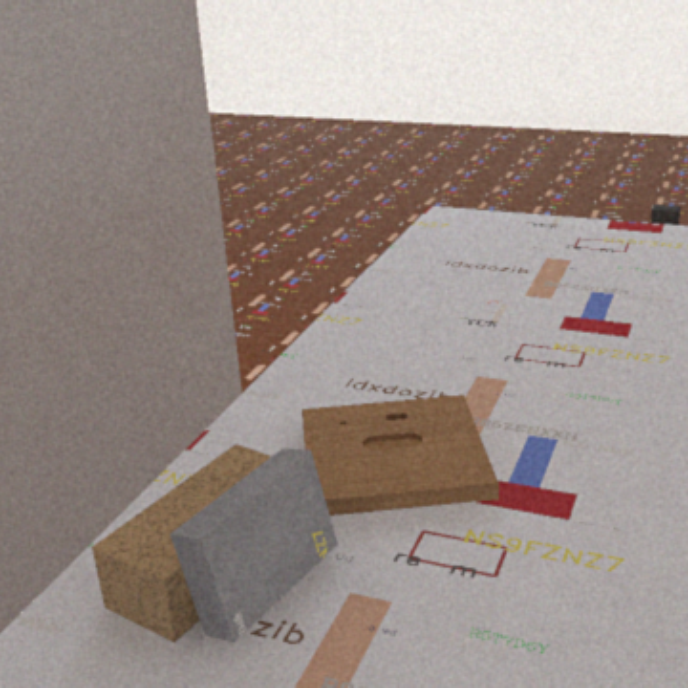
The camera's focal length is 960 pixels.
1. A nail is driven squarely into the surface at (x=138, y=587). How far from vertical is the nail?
roughly 90°
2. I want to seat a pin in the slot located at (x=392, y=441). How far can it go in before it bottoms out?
roughly 6 mm
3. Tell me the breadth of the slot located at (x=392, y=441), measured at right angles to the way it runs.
roughly 21 mm
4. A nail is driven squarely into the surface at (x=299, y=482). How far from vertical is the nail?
roughly 77°
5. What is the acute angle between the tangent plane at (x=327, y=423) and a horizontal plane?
roughly 0°
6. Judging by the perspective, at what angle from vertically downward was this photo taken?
roughly 64°
